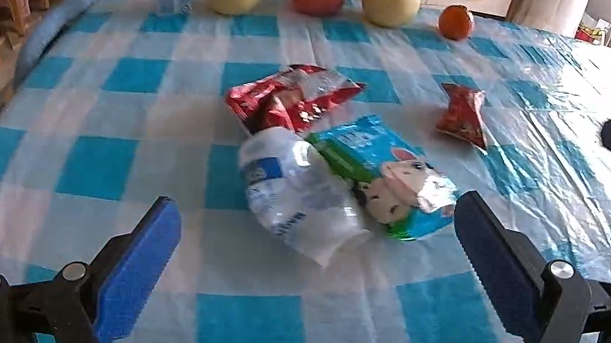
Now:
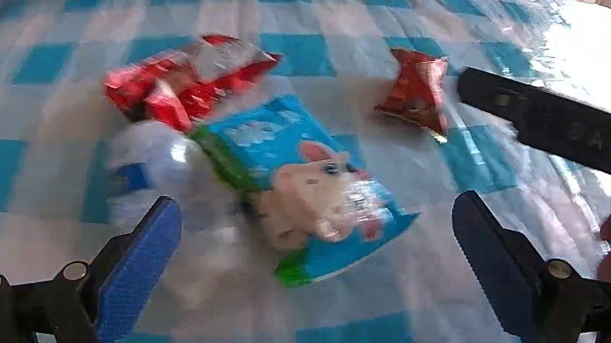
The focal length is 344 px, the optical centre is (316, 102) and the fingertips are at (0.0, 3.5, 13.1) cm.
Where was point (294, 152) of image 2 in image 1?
[389, 153]
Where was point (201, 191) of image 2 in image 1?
[323, 180]
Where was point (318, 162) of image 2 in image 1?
[408, 161]
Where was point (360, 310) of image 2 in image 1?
[440, 270]
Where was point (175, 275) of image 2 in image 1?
[307, 243]
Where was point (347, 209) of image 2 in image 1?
[433, 191]
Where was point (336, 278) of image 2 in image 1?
[421, 247]
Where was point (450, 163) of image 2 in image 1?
[491, 170]
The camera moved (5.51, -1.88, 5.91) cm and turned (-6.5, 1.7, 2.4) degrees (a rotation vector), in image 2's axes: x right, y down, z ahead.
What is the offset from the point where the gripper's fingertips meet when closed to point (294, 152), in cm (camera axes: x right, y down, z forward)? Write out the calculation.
Match in image 1: (389, 153)
Lens distortion: small
With the camera's turn undone = (389, 153) rotated by (6.5, -1.7, -2.4) degrees = (379, 111)
Shift in x = 379 - 294 = 85 px
Pixels from centre = 379 - 316 = 63 px
Depth = (focal length · move right - pixels from centre · move ahead) / shift = (344 · 5.51 - 63 · 5.91) / 85 = (1895.44 - 372.33) / 85 = 1523.11 / 85 = 17.9 cm
Right of the camera = (x - centre x) · depth / focal length = (294 - 316) · 17.9 / 344 = -1.1 cm
Down from the camera = (y - centre y) · depth / focal length = (152 - 102) · 17.9 / 344 = 2.6 cm
Offset = (right, down, depth) - fingertips = (-1.1, 2.6, 17.9) - (0.0, 3.5, 13.1) = (-1.1, -0.9, 4.8) cm
Would the fingertips close on that exact spot? no
